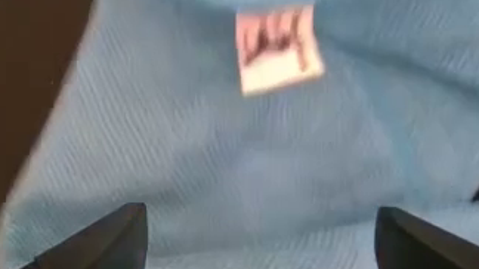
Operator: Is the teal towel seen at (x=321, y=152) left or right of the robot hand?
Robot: right
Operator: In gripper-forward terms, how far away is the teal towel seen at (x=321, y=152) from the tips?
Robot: 5.5 centimetres
